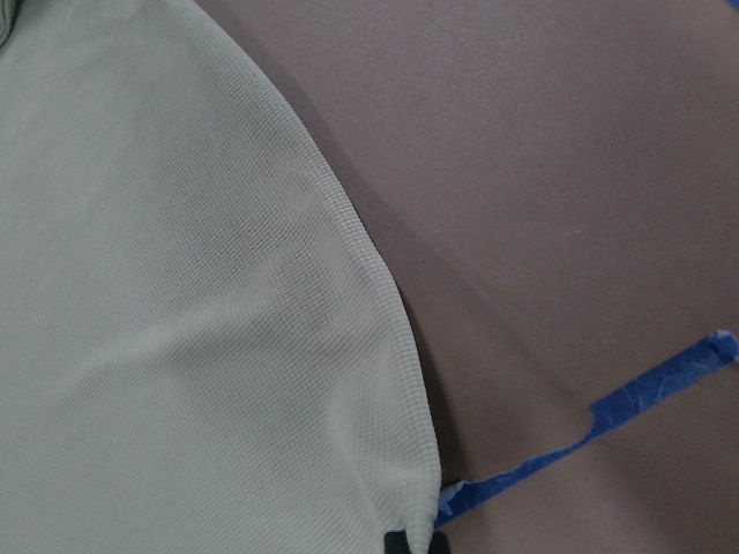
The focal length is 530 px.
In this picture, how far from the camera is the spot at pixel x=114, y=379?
Approximately 25.9 centimetres.
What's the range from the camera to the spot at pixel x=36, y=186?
The camera is 29.8 centimetres from the spot at pixel x=36, y=186.
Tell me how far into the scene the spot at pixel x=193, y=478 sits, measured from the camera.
About 23.5 centimetres.
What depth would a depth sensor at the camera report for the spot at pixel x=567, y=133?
It's 19.4 centimetres away.
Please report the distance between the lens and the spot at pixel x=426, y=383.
Approximately 20.3 centimetres.
